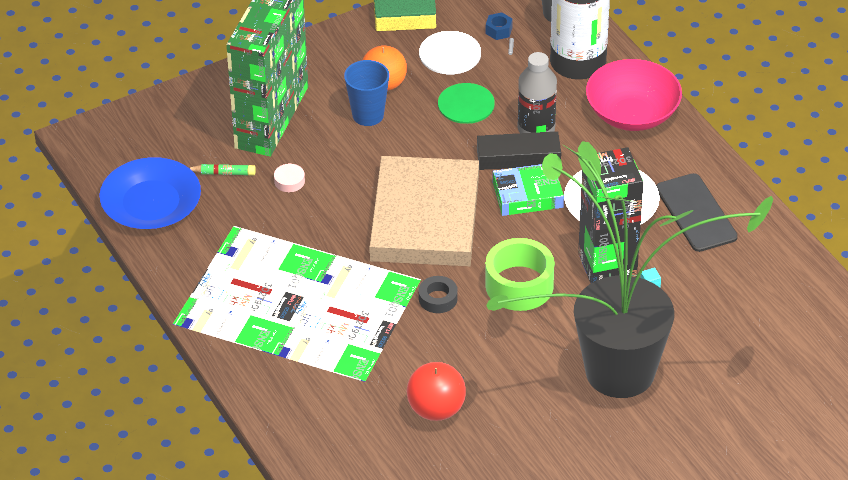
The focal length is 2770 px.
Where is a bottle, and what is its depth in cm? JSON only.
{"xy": [537, 96], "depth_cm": 413.3}
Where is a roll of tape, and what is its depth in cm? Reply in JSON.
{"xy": [520, 257], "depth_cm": 400.3}
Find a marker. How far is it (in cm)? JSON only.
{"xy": [224, 169], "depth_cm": 414.2}
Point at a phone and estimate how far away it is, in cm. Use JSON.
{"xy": [704, 208], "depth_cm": 408.4}
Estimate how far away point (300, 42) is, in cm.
419.1
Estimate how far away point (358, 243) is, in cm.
405.2
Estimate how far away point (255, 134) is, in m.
4.155
